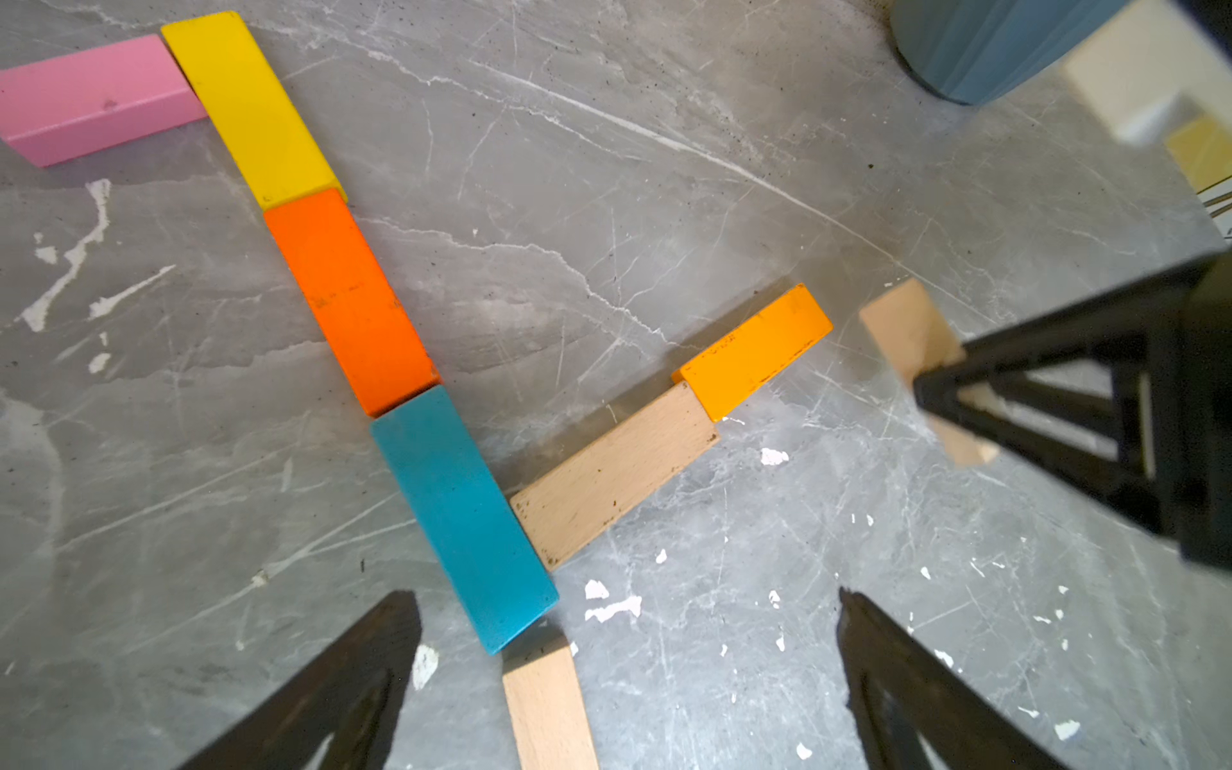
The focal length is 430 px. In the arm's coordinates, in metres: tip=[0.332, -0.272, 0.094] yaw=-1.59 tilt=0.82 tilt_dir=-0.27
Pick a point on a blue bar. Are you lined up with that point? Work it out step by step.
Blue bar: pixel (464, 520)
Spot straight below the gripper: (566, 574)
Error right in the image ≈ -0.040 m
Error up in the image ≈ 0.019 m
Image right, in the arm's axes = (cos(yaw), sin(yaw)) = (cos(-1.59), sin(-1.59)) = (-0.019, -1.000)
Image up, in the arm's axes = (-sin(yaw), cos(yaw)) = (1.000, -0.019)
Move = error right × image right + error up × image up = -0.040 × (-0.019, -1.000) + 0.019 × (1.000, -0.019) = (0.020, 0.040) m
Goal = tip + move = (0.332, -0.272) + (0.020, 0.040) = (0.352, -0.232) m
Distance to move = √(0.020² + 0.040²) = 0.045 m
Lined up (within 0.02 m)? 0.045 ≥ 0.02, so no
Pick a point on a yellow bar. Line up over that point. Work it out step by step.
Yellow bar: pixel (251, 110)
Spot straight below the gripper: (566, 574)
Error right in the image ≈ -0.140 m
Error up in the image ≈ 0.172 m
Image right, in the arm's axes = (cos(yaw), sin(yaw)) = (cos(-1.59), sin(-1.59)) = (-0.019, -1.000)
Image up, in the arm's axes = (-sin(yaw), cos(yaw)) = (1.000, -0.019)
Move = error right × image right + error up × image up = -0.140 × (-0.019, -1.000) + 0.172 × (1.000, -0.019) = (0.175, 0.137) m
Goal = tip + move = (0.332, -0.272) + (0.175, 0.137) = (0.507, -0.135) m
Distance to move = √(0.175² + 0.137²) = 0.222 m
Lined up to begin with (within 0.02 m)? 0.222 ≥ 0.02, so no
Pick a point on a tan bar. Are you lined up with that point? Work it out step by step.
Tan bar: pixel (613, 473)
Spot straight below the gripper: (566, 574)
Error right in the image ≈ 0.016 m
Error up in the image ≈ 0.036 m
Image right, in the arm's axes = (cos(yaw), sin(yaw)) = (cos(-1.59), sin(-1.59)) = (-0.019, -1.000)
Image up, in the arm's axes = (-sin(yaw), cos(yaw)) = (1.000, -0.019)
Move = error right × image right + error up × image up = 0.016 × (-0.019, -1.000) + 0.036 × (1.000, -0.019) = (0.036, -0.017) m
Goal = tip + move = (0.332, -0.272) + (0.036, -0.017) = (0.368, -0.289) m
Distance to move = √(0.036² + (-0.017)²) = 0.040 m
Lined up (within 0.02 m)? 0.040 ≥ 0.02, so no
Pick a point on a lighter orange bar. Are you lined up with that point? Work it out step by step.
Lighter orange bar: pixel (752, 350)
Spot straight below the gripper: (566, 574)
Error right in the image ≈ 0.084 m
Error up in the image ≈ 0.092 m
Image right, in the arm's axes = (cos(yaw), sin(yaw)) = (cos(-1.59), sin(-1.59)) = (-0.019, -1.000)
Image up, in the arm's axes = (-sin(yaw), cos(yaw)) = (1.000, -0.019)
Move = error right × image right + error up × image up = 0.084 × (-0.019, -1.000) + 0.092 × (1.000, -0.019) = (0.090, -0.086) m
Goal = tip + move = (0.332, -0.272) + (0.090, -0.086) = (0.422, -0.358) m
Distance to move = √(0.090² + (-0.086)²) = 0.124 m
Lined up (within 0.02 m)? 0.124 ≥ 0.02, so no
